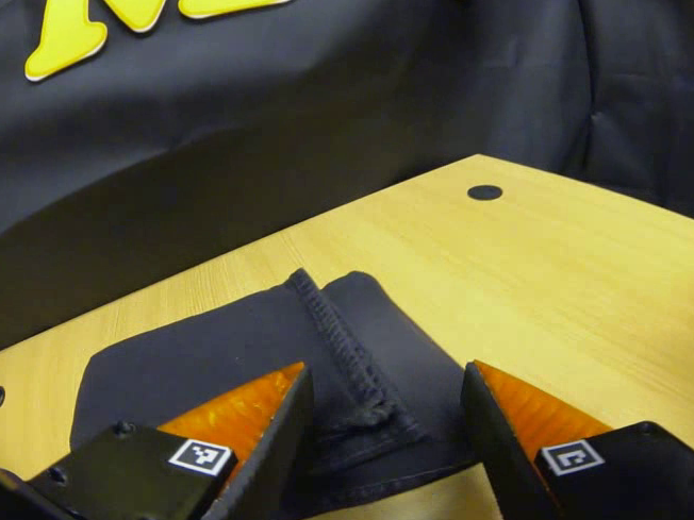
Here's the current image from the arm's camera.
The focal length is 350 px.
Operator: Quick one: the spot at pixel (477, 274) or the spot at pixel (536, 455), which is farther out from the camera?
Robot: the spot at pixel (477, 274)
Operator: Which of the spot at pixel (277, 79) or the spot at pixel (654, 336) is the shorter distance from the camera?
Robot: The spot at pixel (654, 336) is nearer the lens.
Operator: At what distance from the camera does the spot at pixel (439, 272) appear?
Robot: Around 36.0 cm.
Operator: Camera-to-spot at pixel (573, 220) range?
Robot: It's about 37.8 cm away.
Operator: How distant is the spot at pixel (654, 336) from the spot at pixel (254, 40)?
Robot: Around 57.0 cm.
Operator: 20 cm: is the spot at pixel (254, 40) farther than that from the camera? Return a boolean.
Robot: true
